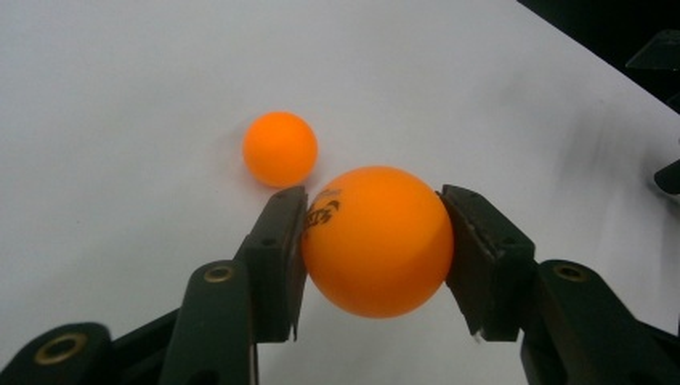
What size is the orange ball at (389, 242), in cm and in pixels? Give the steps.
True span ≈ 3.4 cm
Endpoints: (302, 242), (453, 242)
Apparent span = 453 - 302 = 151 px
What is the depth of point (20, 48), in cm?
19.1
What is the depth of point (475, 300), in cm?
7.4
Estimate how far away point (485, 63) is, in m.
0.327
